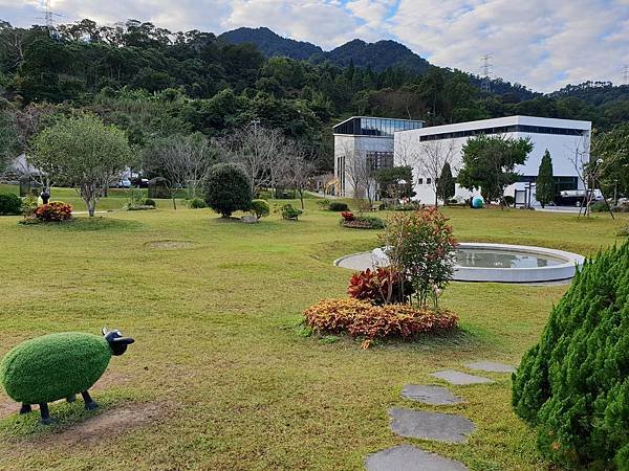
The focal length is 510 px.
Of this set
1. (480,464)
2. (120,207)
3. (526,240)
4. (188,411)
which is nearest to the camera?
(480,464)

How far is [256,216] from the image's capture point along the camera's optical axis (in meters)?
20.5

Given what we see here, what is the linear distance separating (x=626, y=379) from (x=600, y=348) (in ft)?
0.70

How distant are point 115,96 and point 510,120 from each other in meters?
38.7

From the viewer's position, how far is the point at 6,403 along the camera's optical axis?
3.81 m

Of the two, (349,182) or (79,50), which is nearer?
(349,182)

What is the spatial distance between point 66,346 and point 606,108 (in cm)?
7127

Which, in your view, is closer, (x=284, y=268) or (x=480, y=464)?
(x=480, y=464)

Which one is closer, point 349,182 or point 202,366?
point 202,366

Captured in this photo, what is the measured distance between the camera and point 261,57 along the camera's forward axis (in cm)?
7706

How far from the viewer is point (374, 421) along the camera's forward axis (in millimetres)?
3281

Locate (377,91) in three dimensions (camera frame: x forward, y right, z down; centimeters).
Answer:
(7025, 878, -1996)

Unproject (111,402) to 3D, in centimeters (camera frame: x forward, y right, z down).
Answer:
(365, -146, 120)

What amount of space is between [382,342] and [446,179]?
34.9 m

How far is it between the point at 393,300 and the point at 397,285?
8.5 inches

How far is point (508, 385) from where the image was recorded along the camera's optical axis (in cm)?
400

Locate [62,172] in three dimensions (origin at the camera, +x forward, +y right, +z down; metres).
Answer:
(17.73, -8.82, -2.22)

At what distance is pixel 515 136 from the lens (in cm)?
4131

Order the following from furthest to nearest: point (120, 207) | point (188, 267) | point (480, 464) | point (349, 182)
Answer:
point (349, 182) → point (120, 207) → point (188, 267) → point (480, 464)

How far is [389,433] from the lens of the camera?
10.1ft

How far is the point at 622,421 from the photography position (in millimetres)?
2133

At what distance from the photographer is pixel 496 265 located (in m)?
12.2

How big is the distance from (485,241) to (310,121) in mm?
41635
